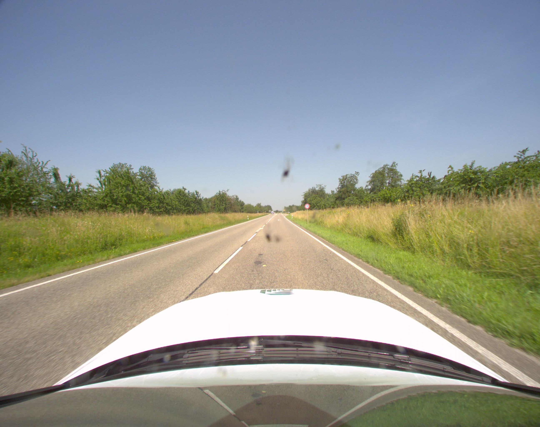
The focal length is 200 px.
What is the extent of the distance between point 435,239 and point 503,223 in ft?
5.51

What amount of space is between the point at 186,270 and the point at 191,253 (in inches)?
98.6

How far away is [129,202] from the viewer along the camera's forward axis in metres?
27.0

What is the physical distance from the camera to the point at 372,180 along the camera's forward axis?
50085 mm

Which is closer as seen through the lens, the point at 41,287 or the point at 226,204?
the point at 41,287

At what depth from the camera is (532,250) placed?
4.05 meters

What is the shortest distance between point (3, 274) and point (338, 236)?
1296cm

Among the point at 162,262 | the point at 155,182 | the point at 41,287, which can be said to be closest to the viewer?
the point at 41,287

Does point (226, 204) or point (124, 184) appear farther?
point (226, 204)

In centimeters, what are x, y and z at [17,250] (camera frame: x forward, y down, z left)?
(676, 127, 859)

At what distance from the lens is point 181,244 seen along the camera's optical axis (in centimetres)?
1083

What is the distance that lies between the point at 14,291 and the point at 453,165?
165ft

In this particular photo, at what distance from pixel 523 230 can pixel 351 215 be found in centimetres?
1200

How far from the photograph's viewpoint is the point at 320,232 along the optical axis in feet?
45.2

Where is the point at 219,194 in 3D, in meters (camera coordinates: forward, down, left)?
(63.98, -5.52, 17.10)

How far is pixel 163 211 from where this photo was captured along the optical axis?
3764 cm

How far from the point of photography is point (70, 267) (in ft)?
19.6

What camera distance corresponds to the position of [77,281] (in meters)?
4.82

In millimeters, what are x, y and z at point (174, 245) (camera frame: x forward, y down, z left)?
(10534, 1691, 5199)

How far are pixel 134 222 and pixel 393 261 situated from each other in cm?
1458

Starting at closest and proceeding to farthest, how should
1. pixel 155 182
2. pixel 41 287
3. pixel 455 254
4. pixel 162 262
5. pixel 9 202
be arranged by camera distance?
pixel 41 287 → pixel 455 254 → pixel 162 262 → pixel 9 202 → pixel 155 182

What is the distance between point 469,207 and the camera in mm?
7263

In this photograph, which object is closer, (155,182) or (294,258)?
(294,258)
